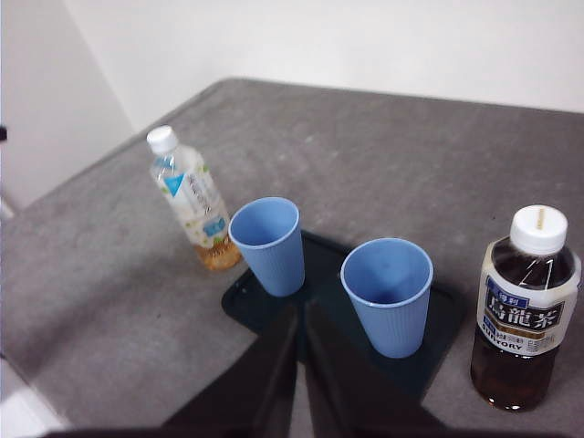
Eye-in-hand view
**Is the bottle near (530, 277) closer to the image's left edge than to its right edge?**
No.

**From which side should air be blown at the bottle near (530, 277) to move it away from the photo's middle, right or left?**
Left.

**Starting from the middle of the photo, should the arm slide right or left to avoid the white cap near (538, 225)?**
Left.

